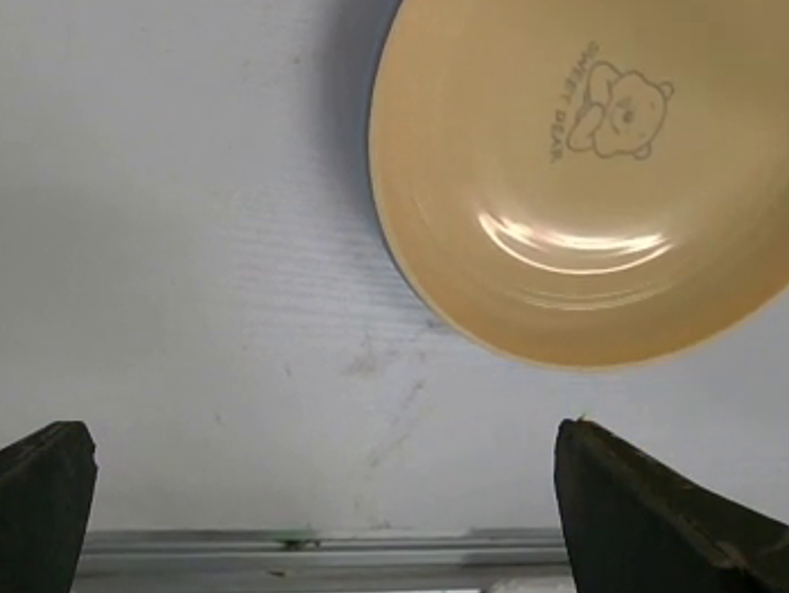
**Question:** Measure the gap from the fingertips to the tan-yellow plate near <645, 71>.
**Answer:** Distance from the fingertips to the tan-yellow plate near <645, 71>: 245 mm.

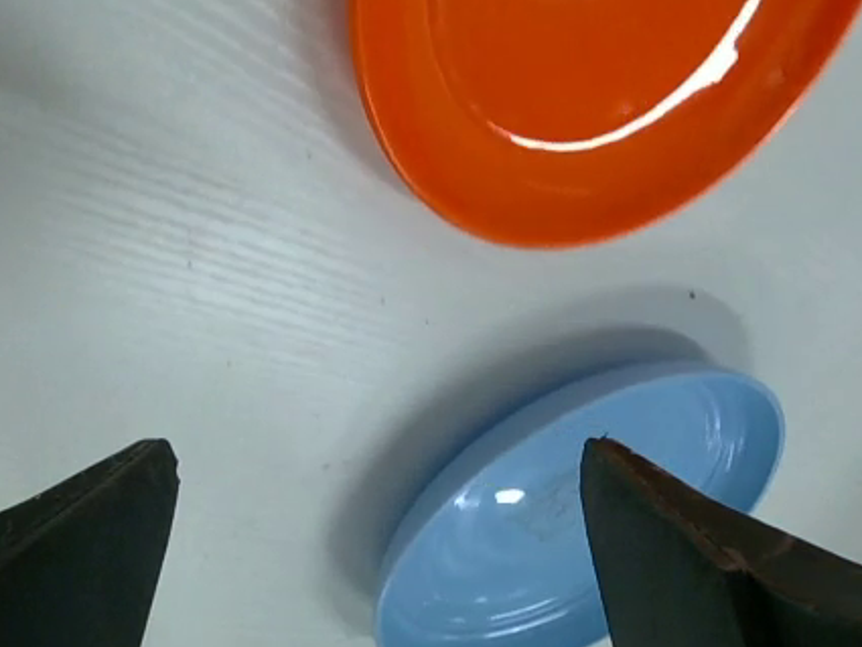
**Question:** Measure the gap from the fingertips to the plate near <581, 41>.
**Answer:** Distance from the fingertips to the plate near <581, 41>: 123 mm.

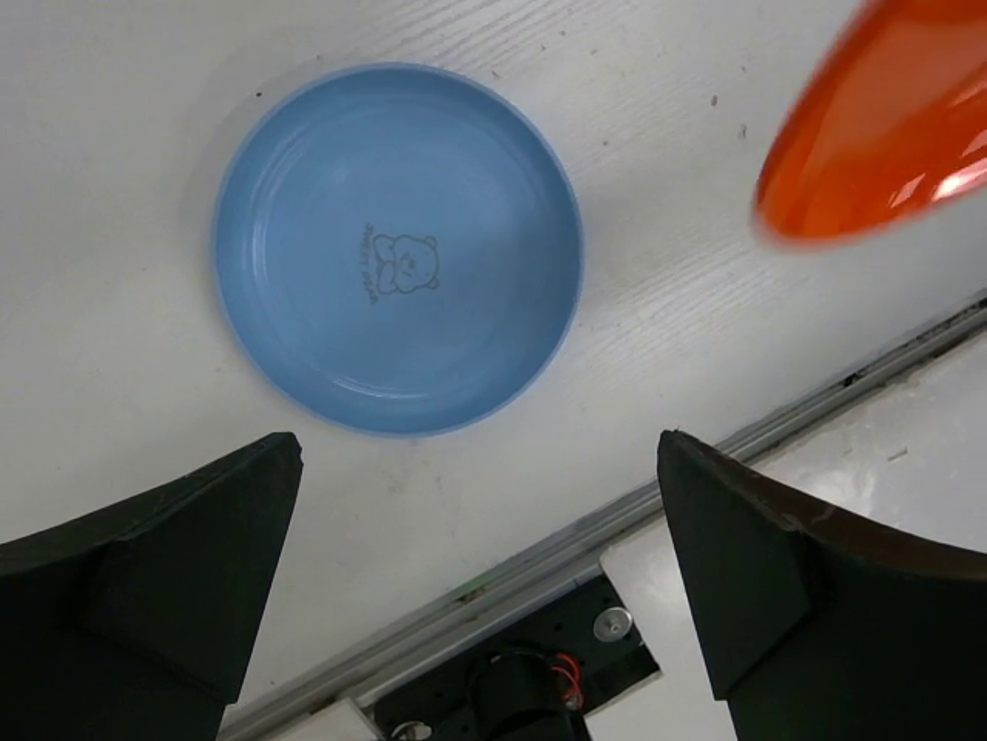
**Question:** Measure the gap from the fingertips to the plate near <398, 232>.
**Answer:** Distance from the fingertips to the plate near <398, 232>: 219 mm.

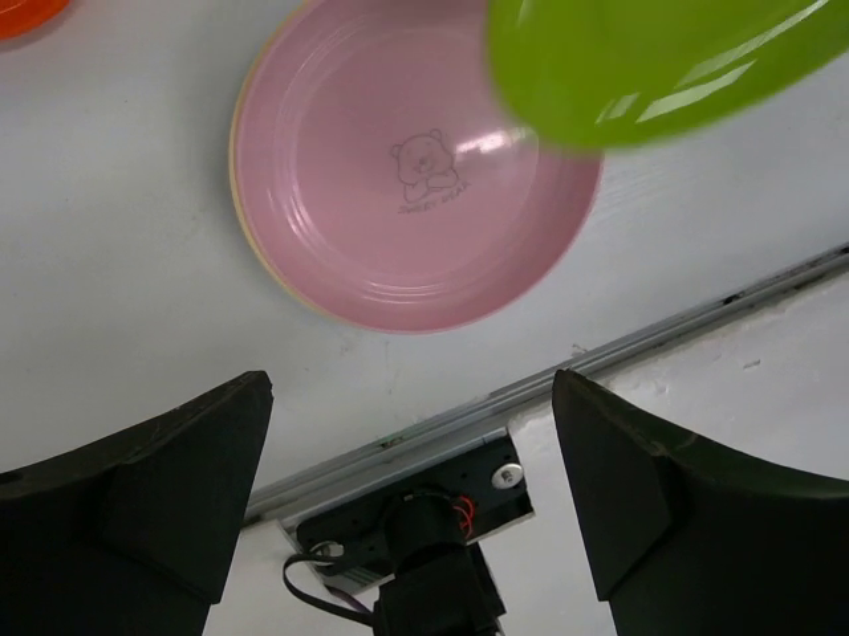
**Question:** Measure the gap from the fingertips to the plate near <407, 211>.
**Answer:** Distance from the fingertips to the plate near <407, 211>: 180 mm.

